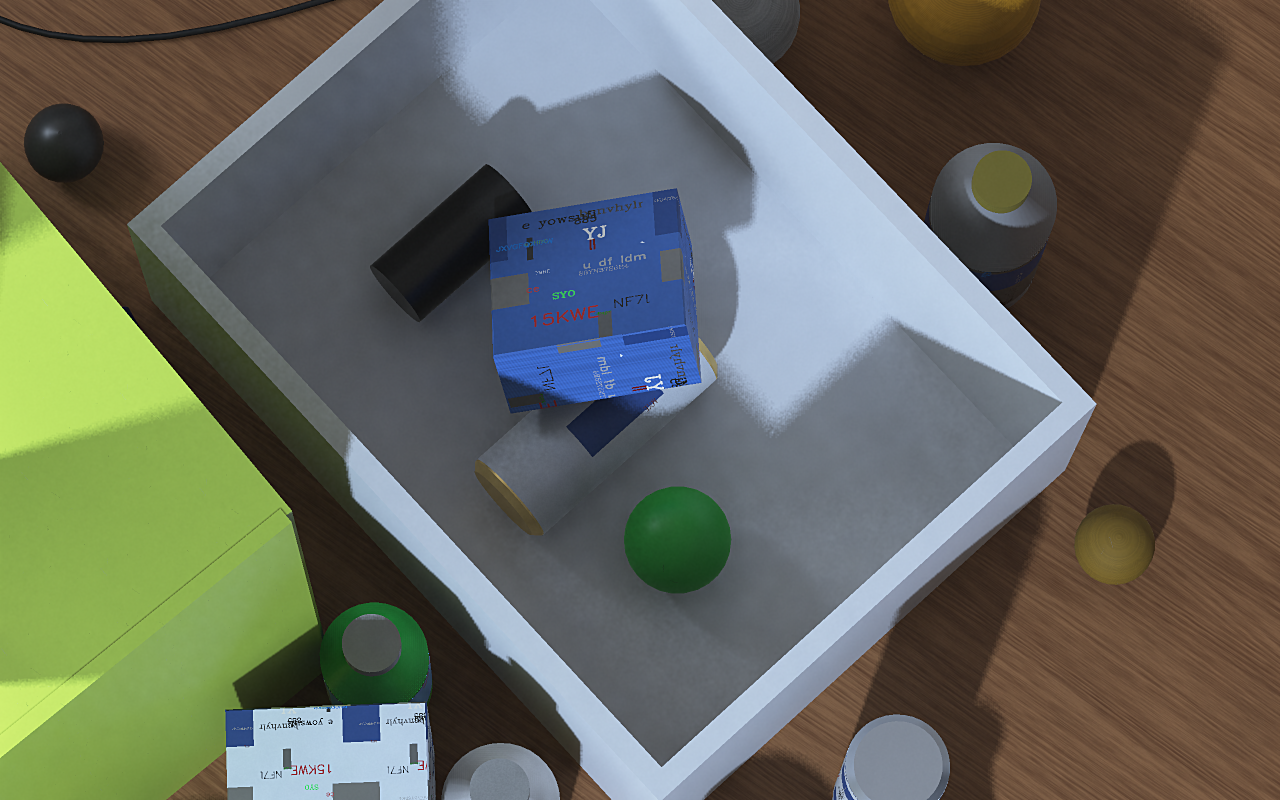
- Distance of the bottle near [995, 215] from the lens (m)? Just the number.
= 2.72
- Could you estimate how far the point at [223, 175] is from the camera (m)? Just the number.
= 2.70
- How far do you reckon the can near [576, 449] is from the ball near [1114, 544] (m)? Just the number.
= 0.29
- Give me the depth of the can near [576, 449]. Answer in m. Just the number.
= 2.78
